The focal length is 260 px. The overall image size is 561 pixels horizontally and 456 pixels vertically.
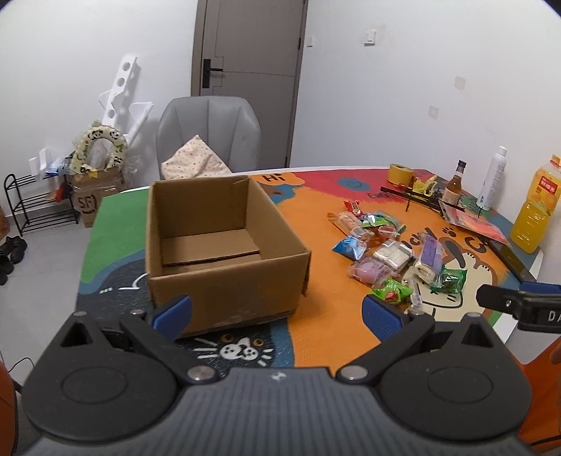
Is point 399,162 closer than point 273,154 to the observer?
Yes

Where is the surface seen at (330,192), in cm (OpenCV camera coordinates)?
(12.8, -10.4, 61.9)

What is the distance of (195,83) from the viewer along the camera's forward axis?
1602mm

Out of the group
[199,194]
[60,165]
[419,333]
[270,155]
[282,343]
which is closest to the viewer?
[419,333]

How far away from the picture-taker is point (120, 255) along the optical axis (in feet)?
1.159

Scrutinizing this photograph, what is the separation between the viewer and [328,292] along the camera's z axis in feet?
1.125

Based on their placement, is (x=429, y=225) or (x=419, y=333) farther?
(x=429, y=225)

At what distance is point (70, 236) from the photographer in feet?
4.761

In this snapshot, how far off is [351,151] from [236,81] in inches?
40.13

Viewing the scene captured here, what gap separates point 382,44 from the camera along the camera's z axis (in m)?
1.035

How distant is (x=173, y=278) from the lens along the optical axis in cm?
20.1

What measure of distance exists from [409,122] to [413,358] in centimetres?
128.7

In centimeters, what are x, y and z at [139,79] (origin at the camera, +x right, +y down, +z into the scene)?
(-97.3, -109.2, 141.0)

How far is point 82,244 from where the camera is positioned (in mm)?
1410

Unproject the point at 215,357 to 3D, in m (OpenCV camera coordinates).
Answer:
(-0.065, 0.127, 0.246)

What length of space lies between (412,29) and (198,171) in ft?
4.025

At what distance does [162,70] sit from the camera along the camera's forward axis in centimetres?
144.8

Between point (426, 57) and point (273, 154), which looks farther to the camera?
point (273, 154)

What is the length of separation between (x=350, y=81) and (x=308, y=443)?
5.537ft

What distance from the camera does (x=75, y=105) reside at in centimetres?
126.9

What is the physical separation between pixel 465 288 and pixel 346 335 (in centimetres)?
25.7

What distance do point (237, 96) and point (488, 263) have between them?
192.1 centimetres

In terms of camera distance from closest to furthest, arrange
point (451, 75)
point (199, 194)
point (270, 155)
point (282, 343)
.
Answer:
1. point (282, 343)
2. point (199, 194)
3. point (451, 75)
4. point (270, 155)
